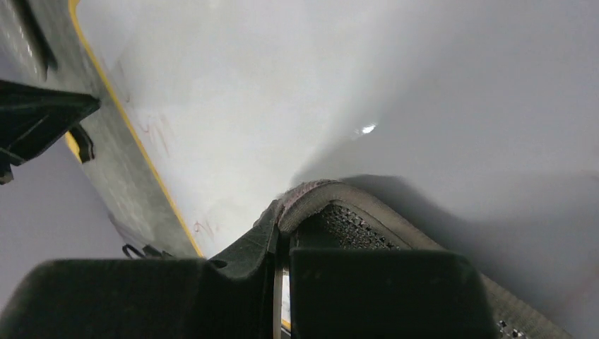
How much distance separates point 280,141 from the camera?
0.143m

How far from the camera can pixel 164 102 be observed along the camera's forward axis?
0.665 ft

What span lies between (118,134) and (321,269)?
35.0 centimetres

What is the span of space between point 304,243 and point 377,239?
31mm

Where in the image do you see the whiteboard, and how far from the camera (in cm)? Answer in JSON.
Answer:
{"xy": [248, 92], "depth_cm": 14.1}

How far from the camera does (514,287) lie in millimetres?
100

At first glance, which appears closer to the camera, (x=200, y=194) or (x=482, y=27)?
(x=482, y=27)

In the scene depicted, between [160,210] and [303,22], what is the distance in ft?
1.057

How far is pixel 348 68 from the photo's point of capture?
3.93 inches

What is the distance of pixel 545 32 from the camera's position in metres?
0.066

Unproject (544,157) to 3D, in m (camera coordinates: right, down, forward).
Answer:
(0.060, -0.003, 0.075)

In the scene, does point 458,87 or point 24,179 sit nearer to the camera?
point 458,87

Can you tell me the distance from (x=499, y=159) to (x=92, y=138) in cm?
47.1

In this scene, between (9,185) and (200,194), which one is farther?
(9,185)

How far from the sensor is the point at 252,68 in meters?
0.131

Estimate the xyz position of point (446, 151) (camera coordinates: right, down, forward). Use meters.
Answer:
(0.042, -0.005, 0.091)

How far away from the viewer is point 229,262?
72mm

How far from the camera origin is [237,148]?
17.1cm
